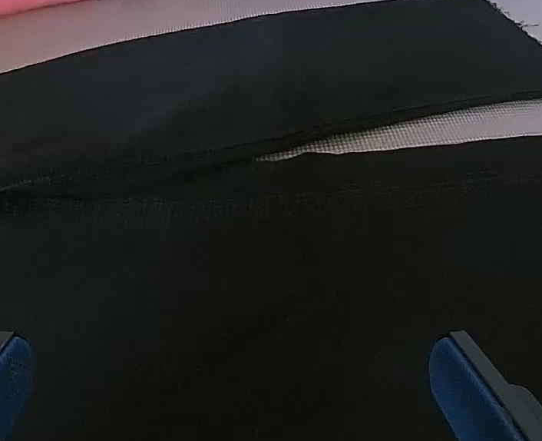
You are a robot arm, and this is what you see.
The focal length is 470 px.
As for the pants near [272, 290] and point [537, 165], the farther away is point [537, 165].
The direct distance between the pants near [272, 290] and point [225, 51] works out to 23.9 cm.
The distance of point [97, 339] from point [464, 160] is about 25.1 cm.
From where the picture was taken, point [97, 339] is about 23.2 cm away.
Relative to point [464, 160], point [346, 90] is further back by 4.9 cm.
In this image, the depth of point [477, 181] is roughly 28.7 cm.
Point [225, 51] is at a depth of 39.4 cm.
